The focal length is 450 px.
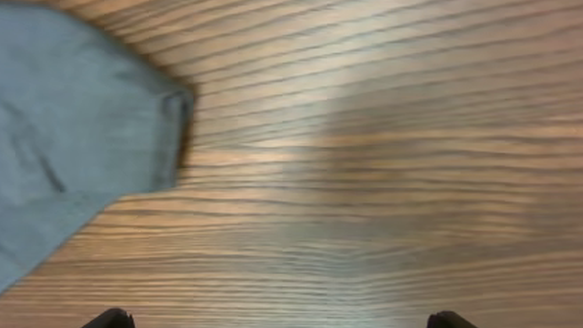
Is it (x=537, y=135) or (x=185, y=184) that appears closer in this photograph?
(x=537, y=135)

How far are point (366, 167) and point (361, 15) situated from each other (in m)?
0.090

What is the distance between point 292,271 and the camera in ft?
0.976

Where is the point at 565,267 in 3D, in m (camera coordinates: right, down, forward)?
(0.165, 0.062, 0.274)

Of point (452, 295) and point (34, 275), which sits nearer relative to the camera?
point (452, 295)

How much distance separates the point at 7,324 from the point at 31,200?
0.104 m

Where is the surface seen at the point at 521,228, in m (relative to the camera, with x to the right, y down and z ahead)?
(0.138, 0.039, 0.274)

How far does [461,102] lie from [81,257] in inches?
10.83

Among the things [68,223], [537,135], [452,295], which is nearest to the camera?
[537,135]

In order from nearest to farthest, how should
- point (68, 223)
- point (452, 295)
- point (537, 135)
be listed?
point (537, 135)
point (452, 295)
point (68, 223)

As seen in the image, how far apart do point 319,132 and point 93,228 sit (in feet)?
0.564

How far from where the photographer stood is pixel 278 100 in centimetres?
28.1

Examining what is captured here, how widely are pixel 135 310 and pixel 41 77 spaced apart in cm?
17.4

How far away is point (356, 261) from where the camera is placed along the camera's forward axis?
0.291 m

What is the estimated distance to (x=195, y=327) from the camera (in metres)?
0.314

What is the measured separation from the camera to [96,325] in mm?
80

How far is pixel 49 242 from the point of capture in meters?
0.318

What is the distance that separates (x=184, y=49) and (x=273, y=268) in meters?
0.153

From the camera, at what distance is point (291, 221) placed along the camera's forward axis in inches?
11.50

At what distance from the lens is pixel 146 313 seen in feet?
1.040

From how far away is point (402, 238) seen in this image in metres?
0.284

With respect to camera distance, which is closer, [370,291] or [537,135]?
[537,135]

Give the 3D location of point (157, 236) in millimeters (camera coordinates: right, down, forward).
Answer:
(-92, 50, 307)
